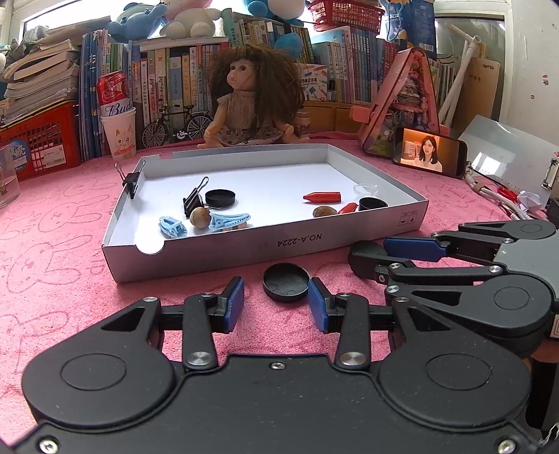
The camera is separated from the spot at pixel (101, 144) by 18.2 inches.
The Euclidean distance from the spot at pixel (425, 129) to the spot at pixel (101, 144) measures 27.3 inches.
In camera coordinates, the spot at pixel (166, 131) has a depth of 20.4 inches.
